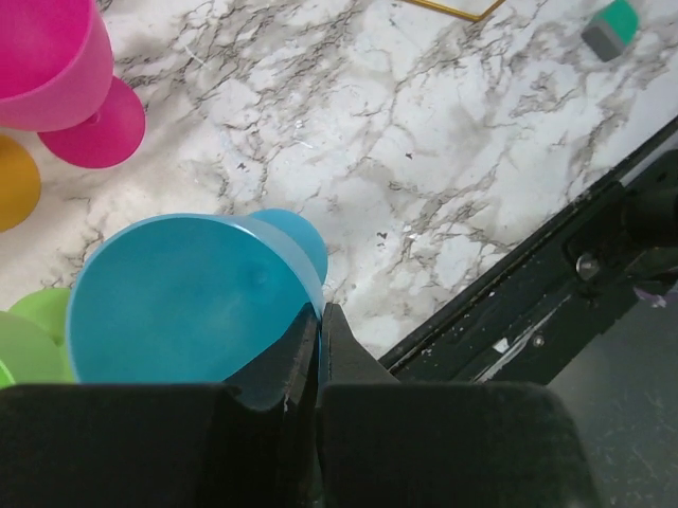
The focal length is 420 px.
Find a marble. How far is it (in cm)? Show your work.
Pixel: (427, 134)
Edge pixels: (42, 178), (596, 178)
Apparent size = 596 − 42 = 554 px
True size ≈ 52.4 cm
Distance = focal length × true size ÷ apparent size = 420 × 52.4 ÷ 554 = 39.7 cm
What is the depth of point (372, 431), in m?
0.031
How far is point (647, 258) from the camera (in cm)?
47.5
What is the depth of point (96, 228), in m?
0.316
